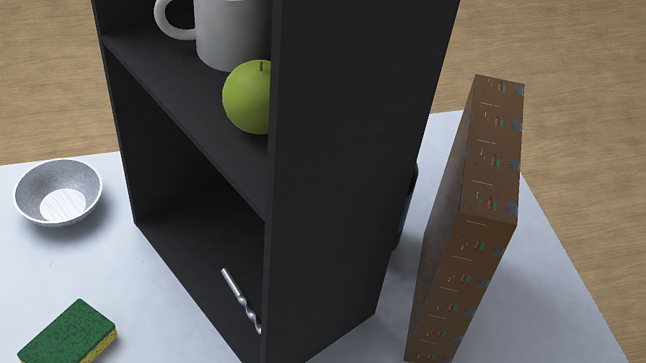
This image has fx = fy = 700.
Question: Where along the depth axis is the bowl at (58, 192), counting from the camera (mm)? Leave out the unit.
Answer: 951

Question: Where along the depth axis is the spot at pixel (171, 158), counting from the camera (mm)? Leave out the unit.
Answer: 885

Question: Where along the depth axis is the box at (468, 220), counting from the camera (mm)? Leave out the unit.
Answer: 626

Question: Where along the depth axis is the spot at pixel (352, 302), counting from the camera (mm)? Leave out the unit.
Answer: 795

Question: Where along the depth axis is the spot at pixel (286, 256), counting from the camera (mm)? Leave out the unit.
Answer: 616

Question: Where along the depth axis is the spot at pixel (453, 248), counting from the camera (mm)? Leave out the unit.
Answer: 659

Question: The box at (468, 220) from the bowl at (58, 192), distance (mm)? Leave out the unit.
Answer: 586

